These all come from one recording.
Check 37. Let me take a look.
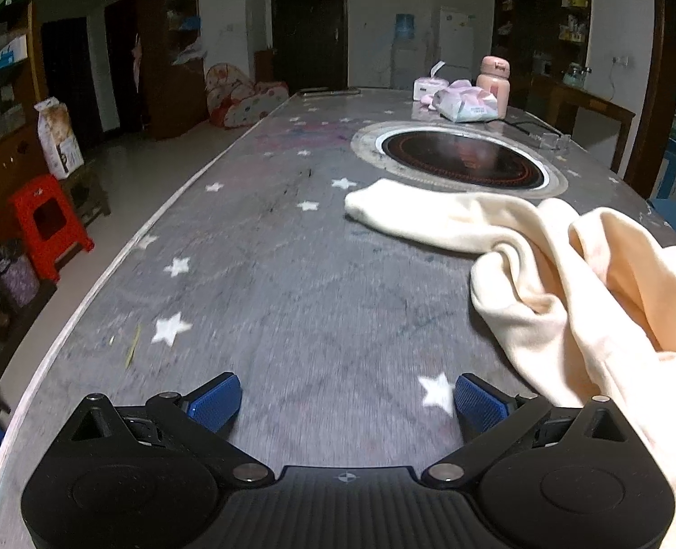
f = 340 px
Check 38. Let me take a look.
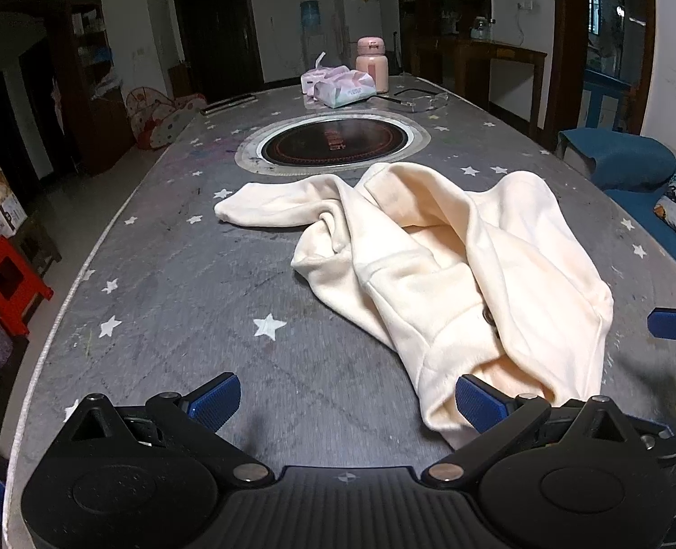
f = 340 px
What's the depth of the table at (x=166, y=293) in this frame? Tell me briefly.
About 27 cm.
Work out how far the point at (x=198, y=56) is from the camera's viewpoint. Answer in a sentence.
That's 355 cm.
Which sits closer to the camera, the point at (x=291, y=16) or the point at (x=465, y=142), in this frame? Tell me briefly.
The point at (x=465, y=142), it seems.
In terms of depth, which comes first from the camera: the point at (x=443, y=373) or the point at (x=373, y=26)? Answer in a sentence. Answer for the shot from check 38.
That would be the point at (x=443, y=373).
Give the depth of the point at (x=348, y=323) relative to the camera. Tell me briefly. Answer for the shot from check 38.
Roughly 23 cm.
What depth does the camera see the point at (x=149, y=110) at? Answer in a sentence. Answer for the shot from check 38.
I'd estimate 308 cm.
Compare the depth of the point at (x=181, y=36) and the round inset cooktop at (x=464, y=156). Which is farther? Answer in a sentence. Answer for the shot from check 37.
The point at (x=181, y=36) is further.
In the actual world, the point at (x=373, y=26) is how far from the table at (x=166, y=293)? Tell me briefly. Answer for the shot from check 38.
About 458 cm, straight-line.
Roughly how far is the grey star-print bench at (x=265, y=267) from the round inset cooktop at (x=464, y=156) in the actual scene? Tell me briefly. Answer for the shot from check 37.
~34 cm
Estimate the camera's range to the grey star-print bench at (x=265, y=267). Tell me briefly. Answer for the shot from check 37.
23 cm from the camera.
